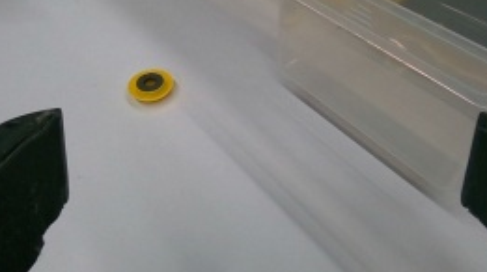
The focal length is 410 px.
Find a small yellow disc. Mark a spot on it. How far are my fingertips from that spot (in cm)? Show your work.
Where the fingertips would meet: pixel (255, 114), depth: about 11.2 cm
Small yellow disc: pixel (150, 86), depth: about 26.8 cm
Forward = object depth - fingertip depth = 26.8 - 11.2 = 15.6 cm
Right of the fingertips: about -5.7 cm
Down from the fingertips: about -0.9 cm
Total distance = sqrt(forward^2 + right^2 + down^2) = sqrt(15.6^2 + (-5.7)^2 + (-0.9)^2) = 16.6 cm
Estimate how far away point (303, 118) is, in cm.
24.5
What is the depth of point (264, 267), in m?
0.183
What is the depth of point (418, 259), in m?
0.182
